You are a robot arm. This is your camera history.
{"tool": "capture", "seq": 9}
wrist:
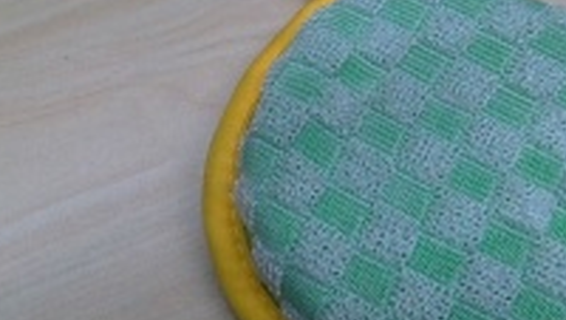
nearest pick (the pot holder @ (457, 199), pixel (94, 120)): pot holder @ (457, 199)
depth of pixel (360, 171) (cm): 14.4
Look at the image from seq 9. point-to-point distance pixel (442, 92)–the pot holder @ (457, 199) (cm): 2.8
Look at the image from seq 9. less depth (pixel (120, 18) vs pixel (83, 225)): pixel (83, 225)
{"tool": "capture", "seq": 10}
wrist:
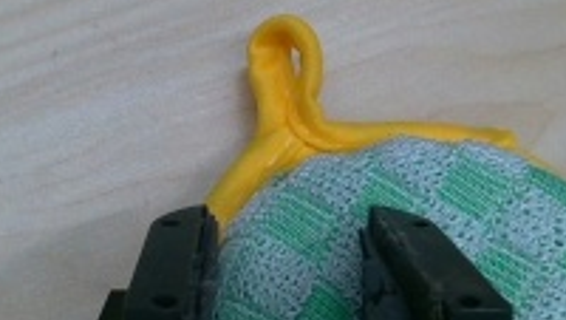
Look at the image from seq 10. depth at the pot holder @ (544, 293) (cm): 10.8
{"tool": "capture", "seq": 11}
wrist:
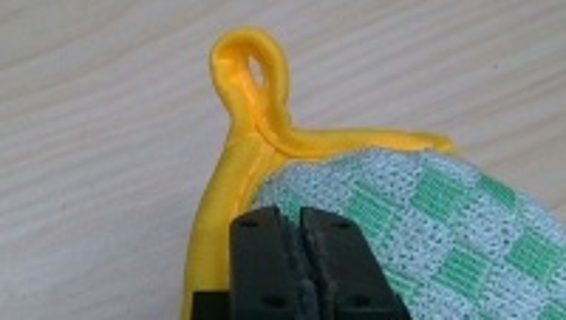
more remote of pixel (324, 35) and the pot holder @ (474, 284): pixel (324, 35)
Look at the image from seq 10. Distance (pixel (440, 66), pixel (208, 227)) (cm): 8.3
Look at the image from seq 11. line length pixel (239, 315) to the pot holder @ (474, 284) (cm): 7.4
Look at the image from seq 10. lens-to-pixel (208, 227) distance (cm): 9.6
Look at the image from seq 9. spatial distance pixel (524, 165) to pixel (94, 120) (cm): 11.7
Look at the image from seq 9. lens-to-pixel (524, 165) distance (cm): 14.7
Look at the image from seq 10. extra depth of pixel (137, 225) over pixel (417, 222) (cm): 4.0
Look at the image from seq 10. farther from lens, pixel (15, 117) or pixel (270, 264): pixel (15, 117)
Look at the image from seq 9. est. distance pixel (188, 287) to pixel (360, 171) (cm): 5.7
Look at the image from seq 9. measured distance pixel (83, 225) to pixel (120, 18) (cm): 6.8
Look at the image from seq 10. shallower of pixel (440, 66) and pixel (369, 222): pixel (369, 222)
